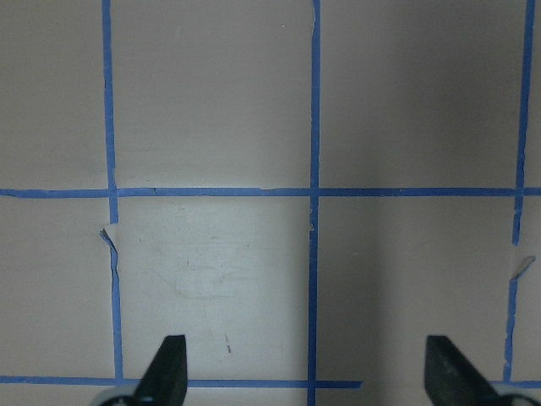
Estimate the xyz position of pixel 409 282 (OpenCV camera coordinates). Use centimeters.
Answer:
(16.3, 9.6, 47.3)

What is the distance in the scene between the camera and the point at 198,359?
486 millimetres

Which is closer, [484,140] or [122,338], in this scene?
[484,140]

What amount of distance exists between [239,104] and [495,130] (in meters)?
0.299

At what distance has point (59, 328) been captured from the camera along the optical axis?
0.485 metres

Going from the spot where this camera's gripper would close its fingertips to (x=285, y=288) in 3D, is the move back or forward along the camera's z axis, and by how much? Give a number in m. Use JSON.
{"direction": "forward", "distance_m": 0.315}

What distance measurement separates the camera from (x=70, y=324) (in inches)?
19.07

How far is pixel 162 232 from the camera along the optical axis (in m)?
0.472

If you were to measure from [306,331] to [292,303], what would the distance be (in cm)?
3.9

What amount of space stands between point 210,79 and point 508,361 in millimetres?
497

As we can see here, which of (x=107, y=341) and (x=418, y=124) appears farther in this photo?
(x=107, y=341)

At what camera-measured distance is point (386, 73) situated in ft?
1.474

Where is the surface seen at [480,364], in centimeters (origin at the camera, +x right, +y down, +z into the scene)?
(25.5, 20.0, 48.1)

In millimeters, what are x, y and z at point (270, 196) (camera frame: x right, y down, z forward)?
(-5, -7, 465)

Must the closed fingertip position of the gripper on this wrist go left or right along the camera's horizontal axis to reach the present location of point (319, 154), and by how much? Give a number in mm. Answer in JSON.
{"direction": "right", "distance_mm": 42}

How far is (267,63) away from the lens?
45.0 cm

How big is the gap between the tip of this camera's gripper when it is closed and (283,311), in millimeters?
327

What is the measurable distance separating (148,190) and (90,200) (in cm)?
7.2

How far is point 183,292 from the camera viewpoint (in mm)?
478

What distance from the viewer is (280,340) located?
0.482 m

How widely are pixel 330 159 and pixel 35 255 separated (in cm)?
37.8

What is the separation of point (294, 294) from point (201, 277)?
0.378 feet

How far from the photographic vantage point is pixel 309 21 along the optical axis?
1.460ft

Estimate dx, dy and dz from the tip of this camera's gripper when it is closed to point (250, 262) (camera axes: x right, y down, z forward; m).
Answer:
(-0.040, 0.015, 0.313)
